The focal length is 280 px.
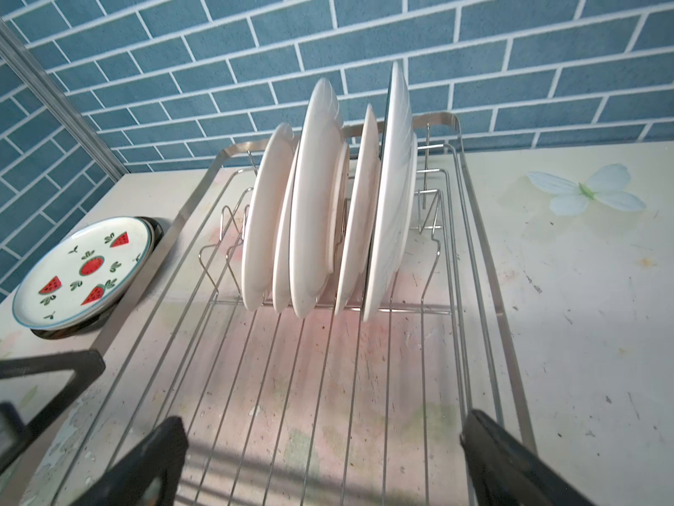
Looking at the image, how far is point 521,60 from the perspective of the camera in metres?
0.394

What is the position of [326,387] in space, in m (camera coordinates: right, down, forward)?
(-0.011, 0.128, 0.283)

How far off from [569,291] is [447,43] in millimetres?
323

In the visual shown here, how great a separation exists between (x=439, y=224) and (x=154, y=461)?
37.5 centimetres

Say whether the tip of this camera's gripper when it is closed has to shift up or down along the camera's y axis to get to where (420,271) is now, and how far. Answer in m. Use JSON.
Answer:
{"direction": "up", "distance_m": 0.032}

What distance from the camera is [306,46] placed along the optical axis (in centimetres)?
43.2

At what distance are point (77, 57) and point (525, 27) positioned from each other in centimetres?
74.2

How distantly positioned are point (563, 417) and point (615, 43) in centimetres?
40.3

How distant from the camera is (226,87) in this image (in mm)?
506

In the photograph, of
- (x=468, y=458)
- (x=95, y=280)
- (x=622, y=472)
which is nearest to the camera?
(x=468, y=458)

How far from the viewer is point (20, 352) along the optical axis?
0.402 meters

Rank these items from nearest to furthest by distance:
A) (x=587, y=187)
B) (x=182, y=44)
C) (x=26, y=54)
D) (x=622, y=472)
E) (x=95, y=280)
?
(x=622, y=472) → (x=587, y=187) → (x=95, y=280) → (x=182, y=44) → (x=26, y=54)

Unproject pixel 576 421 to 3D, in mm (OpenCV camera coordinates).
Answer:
(189, 126, 232)

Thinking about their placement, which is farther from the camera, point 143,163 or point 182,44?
point 143,163

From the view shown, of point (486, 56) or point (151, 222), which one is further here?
point (151, 222)

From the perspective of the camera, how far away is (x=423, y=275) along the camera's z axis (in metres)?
0.342

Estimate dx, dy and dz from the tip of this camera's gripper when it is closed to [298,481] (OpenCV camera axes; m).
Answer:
(-0.028, 0.132, 0.147)

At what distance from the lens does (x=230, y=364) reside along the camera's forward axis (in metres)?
0.320

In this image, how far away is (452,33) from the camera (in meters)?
0.388

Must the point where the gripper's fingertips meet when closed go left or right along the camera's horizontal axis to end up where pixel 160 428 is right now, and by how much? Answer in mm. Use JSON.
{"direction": "left", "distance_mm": 46}

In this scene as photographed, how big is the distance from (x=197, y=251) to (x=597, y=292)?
51.4 centimetres

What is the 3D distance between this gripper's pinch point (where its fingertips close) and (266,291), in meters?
0.175

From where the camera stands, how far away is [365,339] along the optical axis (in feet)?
1.005

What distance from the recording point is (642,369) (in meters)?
0.247

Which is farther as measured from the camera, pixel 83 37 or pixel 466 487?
pixel 83 37

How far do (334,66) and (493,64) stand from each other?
0.715 ft

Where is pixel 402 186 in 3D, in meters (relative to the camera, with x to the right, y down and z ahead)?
(0.043, -0.040, 0.194)
